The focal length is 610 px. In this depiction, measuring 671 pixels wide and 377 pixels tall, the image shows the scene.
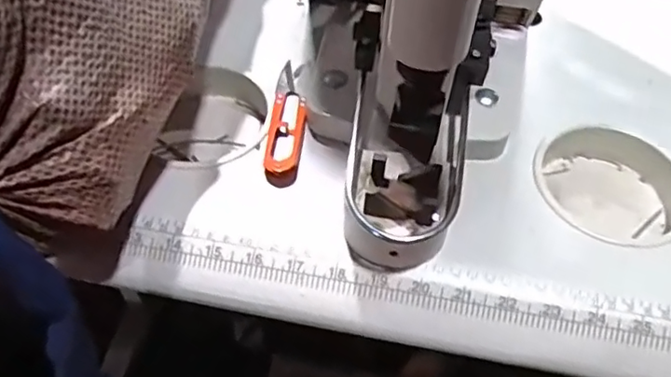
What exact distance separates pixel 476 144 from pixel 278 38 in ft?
0.621

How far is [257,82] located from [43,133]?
19.4 centimetres

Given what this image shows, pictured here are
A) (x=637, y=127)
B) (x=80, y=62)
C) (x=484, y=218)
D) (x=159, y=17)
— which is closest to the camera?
(x=80, y=62)

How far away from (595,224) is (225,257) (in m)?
0.252

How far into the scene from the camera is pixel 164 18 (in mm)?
346

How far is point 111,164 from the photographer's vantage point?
0.320 metres

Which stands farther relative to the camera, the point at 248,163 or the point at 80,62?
the point at 248,163

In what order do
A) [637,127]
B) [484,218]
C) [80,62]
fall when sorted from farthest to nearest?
[637,127] → [484,218] → [80,62]

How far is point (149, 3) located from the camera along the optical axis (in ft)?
1.111

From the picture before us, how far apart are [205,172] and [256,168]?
0.112 ft

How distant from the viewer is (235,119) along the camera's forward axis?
479 millimetres

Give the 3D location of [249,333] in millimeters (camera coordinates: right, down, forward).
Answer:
(-145, 244, 1031)

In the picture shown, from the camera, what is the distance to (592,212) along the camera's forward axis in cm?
43.0

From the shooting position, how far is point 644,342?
35.4 cm

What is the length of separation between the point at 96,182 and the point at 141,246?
73 millimetres

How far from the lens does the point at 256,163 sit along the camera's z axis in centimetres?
40.9

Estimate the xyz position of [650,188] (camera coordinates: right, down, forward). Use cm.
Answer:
(23.0, 0.0, 44.7)

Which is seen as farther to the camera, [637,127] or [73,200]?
[637,127]

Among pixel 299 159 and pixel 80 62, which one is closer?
pixel 80 62

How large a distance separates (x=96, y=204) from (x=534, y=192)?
0.896ft

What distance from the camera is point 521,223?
391 mm

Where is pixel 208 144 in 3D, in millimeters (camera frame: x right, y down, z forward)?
(-96, -33, 460)

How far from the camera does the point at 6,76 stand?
28.2 centimetres
